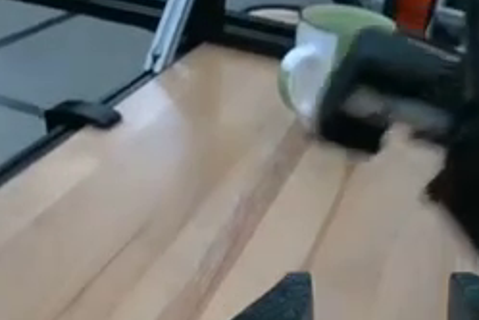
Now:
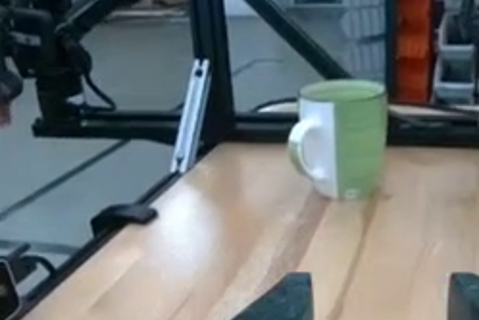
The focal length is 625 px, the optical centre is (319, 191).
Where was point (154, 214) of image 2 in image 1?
[118, 119]
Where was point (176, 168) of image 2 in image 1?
[150, 66]
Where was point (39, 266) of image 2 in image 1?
out of view
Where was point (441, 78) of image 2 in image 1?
[445, 2]
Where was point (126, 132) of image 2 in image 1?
[102, 11]
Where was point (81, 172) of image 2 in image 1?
[52, 26]
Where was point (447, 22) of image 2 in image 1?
out of view
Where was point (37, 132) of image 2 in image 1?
out of view
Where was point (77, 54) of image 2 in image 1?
out of view
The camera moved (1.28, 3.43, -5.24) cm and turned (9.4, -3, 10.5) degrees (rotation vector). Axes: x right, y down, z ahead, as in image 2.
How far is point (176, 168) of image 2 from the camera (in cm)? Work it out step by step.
Match in image 1: (150, 66)
Lens distortion: small
Corrected for the turn = (150, 66) rotated by (-9.4, 3, -10.5) degrees = (177, 199)
Shift in y = 199 − 168 = 31 px
Pixels from centre = 199 − 191 = 8 px
Depth = (focal length × move down − pixels from centre × move ahead) ÷ shift = (625 × 3.43 − 8 × (-5.24)) ÷ 31 = (2143.75 − (-41.92)) ÷ 31 = 2185.67 ÷ 31 = 70.5 cm
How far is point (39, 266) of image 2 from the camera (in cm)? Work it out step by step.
Match in image 1: out of view, so can't triangulate
Depth by eye ≈ 49.9 cm
